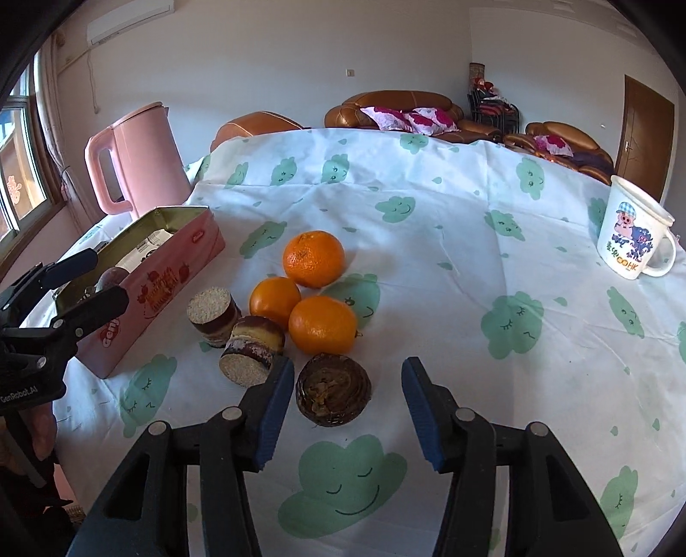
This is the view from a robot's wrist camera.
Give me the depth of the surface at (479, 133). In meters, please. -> 2.443
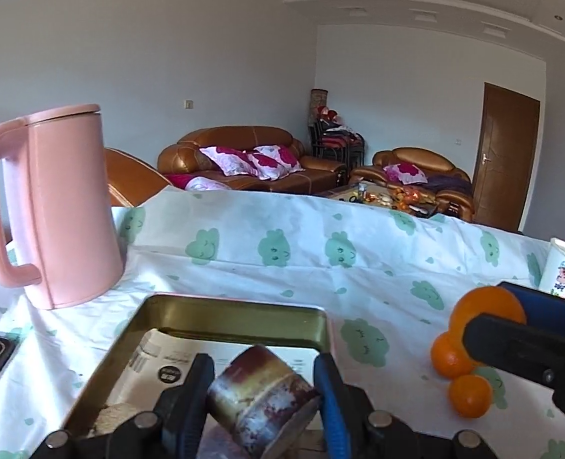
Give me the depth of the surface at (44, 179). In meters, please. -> 0.229
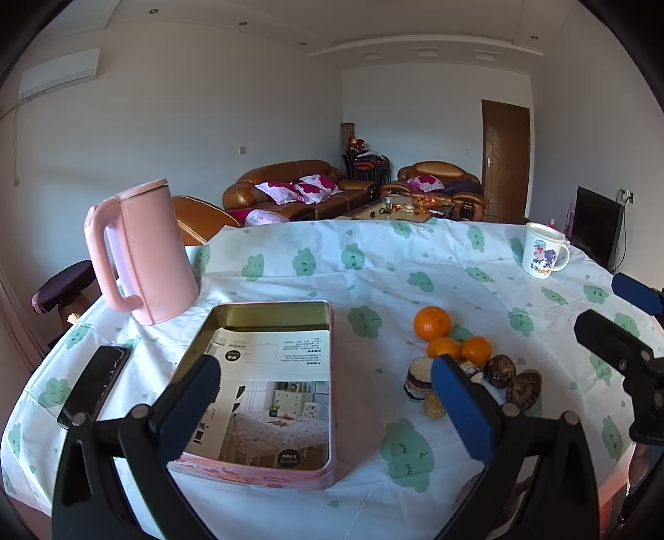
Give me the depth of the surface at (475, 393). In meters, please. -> 0.072
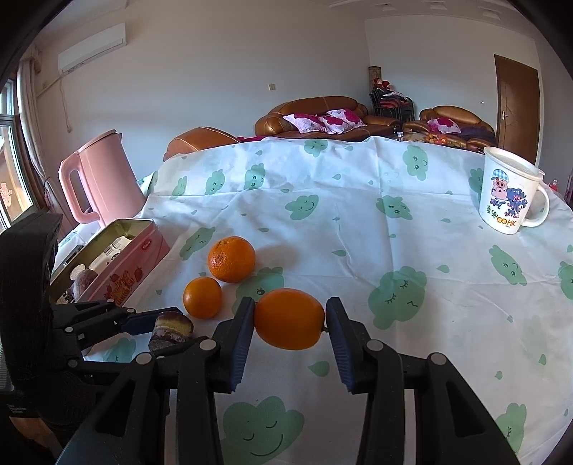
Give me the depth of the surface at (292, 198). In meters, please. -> 0.325
